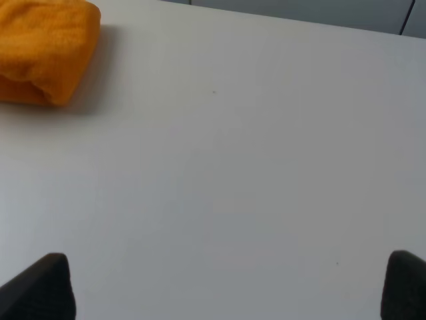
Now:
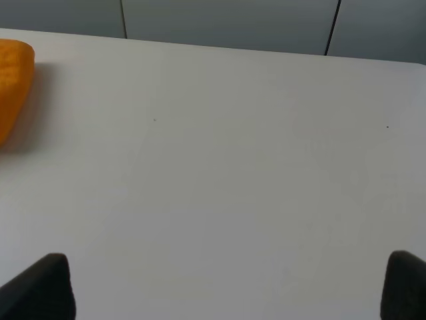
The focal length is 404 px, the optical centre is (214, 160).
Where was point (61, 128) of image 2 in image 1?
[121, 93]
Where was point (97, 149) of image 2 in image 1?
[154, 118]
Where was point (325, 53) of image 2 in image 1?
[402, 34]
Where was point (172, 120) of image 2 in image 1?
[230, 94]
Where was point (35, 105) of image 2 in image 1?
[98, 68]
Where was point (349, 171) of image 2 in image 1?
[416, 166]
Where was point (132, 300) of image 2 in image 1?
[176, 272]
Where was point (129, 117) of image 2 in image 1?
[188, 87]
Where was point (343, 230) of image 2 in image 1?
[402, 229]
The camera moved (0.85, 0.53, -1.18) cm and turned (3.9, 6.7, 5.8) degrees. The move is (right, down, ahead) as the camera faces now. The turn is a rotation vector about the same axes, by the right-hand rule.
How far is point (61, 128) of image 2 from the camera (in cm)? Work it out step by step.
Same point in image 1: (121, 93)
Lens distortion: small
With the camera's turn undone = (121, 93) rotated by (-3.9, -6.7, -5.8) degrees = (66, 131)
Disparity in x = 66 - 61 = 5 px, too small to triangulate
Estimated depth: about 49.9 cm
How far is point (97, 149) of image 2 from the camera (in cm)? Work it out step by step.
Same point in image 1: (154, 118)
Lens distortion: small
With the camera's turn undone = (154, 118) rotated by (-3.9, -6.7, -5.8) degrees = (102, 154)
Disparity in x = 102 - 97 = 5 px, too small to triangulate
Estimated depth: about 47.9 cm
